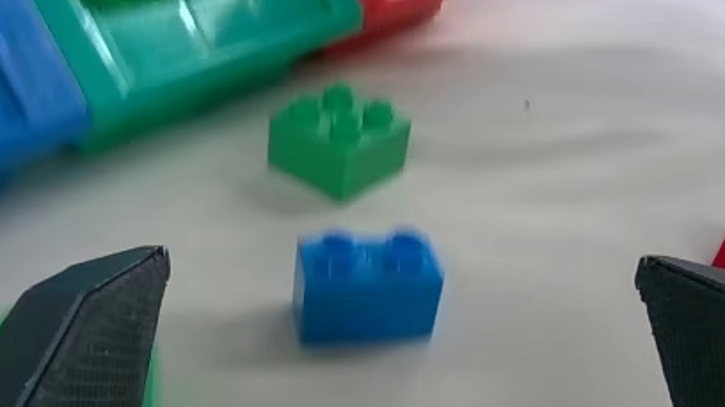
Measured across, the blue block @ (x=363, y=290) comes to 3.2 cm.
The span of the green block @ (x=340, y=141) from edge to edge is 4.1 cm.
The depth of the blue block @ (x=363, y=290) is 15.4 cm.
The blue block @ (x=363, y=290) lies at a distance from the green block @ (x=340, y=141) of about 6.5 cm.
